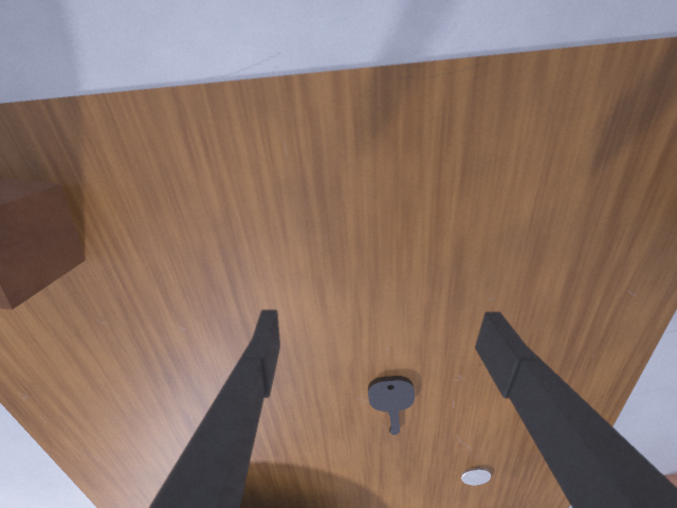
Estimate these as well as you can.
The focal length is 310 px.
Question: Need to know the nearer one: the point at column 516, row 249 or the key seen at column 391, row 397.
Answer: the point at column 516, row 249

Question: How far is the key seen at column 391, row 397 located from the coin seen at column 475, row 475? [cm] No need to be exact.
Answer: 10 centimeters

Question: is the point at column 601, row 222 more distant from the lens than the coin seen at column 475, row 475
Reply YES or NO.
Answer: NO

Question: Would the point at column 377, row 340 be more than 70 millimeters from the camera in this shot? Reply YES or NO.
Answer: YES

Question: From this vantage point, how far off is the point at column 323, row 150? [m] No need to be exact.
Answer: 0.11 meters

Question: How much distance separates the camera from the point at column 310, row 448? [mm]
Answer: 204 millimeters

